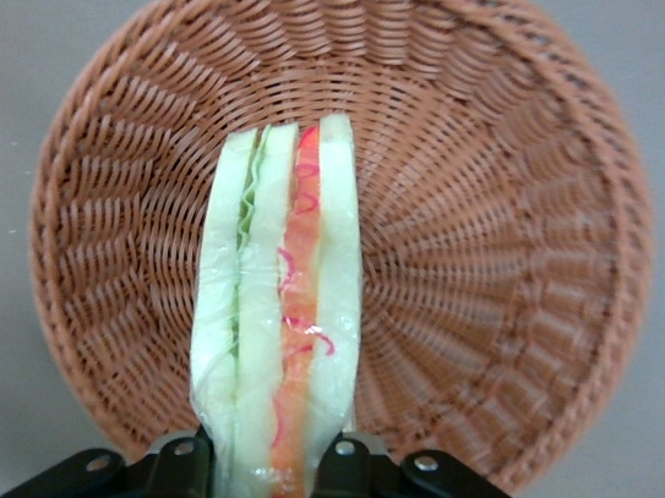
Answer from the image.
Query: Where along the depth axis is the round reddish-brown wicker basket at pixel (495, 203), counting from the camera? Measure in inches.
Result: Roughly 10.0 in.
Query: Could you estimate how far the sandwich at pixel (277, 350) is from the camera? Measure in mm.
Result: Roughly 131 mm.
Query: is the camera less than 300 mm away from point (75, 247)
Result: Yes.
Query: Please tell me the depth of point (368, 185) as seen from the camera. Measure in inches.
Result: Roughly 10.0 in.
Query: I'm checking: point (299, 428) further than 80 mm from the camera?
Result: Yes.
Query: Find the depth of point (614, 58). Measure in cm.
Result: Roughly 24.9 cm.
